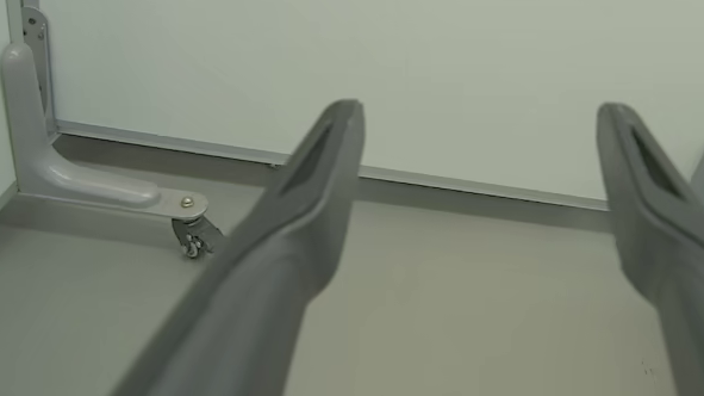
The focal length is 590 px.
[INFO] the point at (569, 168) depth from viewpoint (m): 0.851
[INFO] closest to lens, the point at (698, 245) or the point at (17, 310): point at (698, 245)
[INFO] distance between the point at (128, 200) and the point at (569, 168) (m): 0.596
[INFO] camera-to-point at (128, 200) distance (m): 0.760
